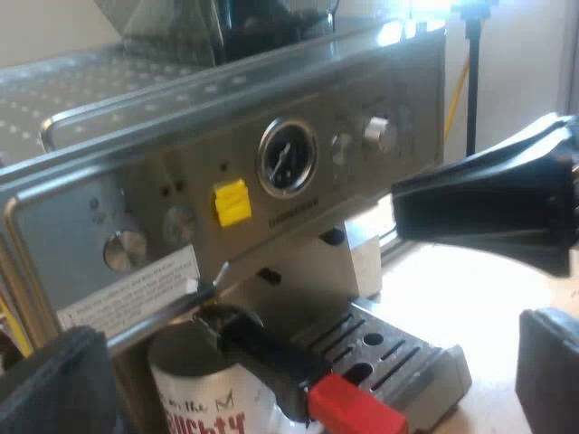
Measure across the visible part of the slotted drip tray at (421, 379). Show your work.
Actual size ≈ 13.3 cm
Edge pixels: (337, 312), (454, 404)
Size in the image = √((454 - 337)² + (404 - 312)²) = 149 px
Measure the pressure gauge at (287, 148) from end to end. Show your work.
Actual size ≈ 4.4 cm
Edge pixels: (285, 197), (289, 119)
Size in the image = √((289 - 285)² + (197 - 119)²) = 78 px
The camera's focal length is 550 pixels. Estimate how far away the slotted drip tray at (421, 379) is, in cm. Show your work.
Distance from the camera = focal length · actual size / size in the image = 550 · 13.3 / 149 = 49.1 cm
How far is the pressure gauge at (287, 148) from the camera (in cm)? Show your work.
Distance from the camera = focal length · actual size / size in the image = 550 · 4.4 / 78 = 31.0 cm
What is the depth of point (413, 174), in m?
0.399
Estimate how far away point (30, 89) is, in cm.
33.8
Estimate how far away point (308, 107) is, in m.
0.304
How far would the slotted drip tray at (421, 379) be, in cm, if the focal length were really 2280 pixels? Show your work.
Distance from the camera = focal length · actual size / size in the image = 2280 · 13.3 / 149 = 203.5 cm
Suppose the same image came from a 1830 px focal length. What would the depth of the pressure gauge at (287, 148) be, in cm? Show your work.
Distance from the camera = focal length · actual size / size in the image = 1830 · 4.4 / 78 = 103.2 cm
